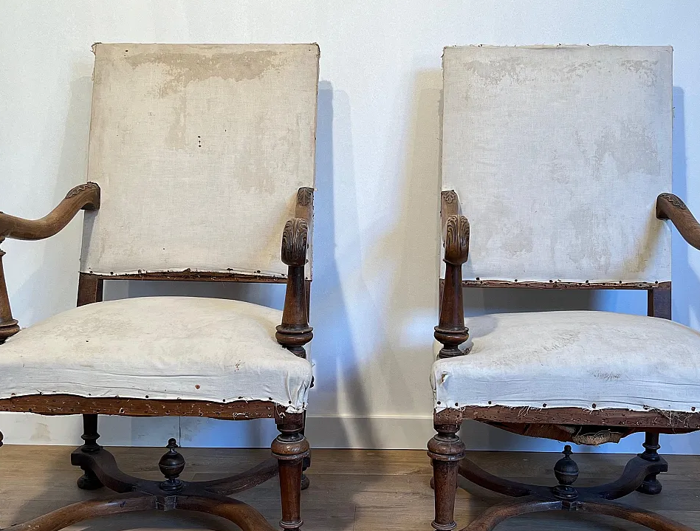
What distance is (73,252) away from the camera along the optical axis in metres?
2.16

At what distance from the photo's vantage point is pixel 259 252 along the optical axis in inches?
69.7

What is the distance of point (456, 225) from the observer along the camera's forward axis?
136cm

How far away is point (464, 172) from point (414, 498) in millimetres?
817

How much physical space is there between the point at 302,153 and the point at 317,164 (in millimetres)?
306

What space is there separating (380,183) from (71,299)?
0.97 meters

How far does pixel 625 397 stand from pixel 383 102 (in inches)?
44.0

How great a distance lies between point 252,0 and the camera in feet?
6.80

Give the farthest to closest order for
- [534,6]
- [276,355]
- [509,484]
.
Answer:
[534,6] > [509,484] > [276,355]

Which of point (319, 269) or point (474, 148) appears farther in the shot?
point (319, 269)

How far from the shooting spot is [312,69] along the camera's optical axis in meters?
1.83

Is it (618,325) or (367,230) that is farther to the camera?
(367,230)

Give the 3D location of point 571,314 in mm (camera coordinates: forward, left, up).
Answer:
(1600, -492, -108)

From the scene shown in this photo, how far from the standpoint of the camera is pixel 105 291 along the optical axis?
218 centimetres

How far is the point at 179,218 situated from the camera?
1.80m

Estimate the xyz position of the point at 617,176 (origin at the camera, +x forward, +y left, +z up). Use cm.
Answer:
(176, -65, 22)

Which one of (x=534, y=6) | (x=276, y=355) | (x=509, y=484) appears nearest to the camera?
(x=276, y=355)

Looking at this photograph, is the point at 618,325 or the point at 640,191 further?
the point at 640,191

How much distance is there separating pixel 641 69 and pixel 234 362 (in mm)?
1233

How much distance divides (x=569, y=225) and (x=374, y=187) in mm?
594

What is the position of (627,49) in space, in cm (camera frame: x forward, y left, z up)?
(180, -69, 54)

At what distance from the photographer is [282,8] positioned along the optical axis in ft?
6.80

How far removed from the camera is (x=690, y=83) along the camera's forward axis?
6.72 feet
